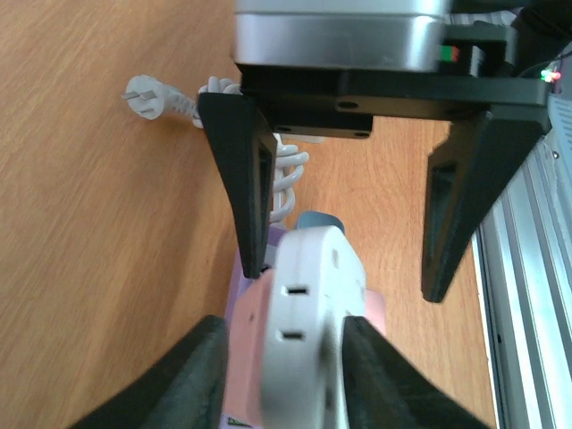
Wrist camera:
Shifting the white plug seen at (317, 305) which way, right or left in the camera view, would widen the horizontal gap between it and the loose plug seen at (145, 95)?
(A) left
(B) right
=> B
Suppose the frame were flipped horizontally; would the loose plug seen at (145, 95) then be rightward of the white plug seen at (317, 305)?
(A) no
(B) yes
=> B
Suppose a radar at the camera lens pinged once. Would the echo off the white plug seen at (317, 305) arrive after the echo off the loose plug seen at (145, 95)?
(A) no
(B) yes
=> A
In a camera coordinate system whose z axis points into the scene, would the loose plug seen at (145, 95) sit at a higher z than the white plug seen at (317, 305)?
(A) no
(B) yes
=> B
